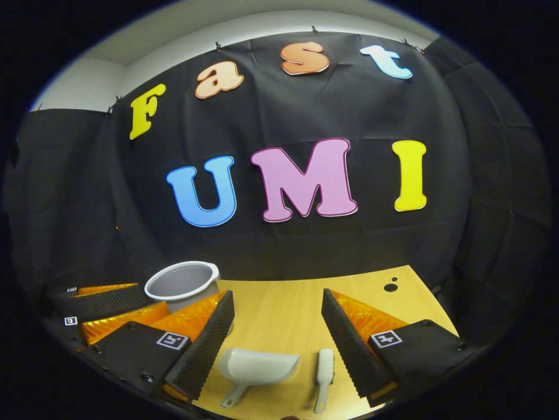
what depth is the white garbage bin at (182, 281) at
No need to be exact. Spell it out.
fifty centimetres

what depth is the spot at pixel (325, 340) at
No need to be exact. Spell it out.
thirty-eight centimetres

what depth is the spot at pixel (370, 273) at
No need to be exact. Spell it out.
sixty-six centimetres

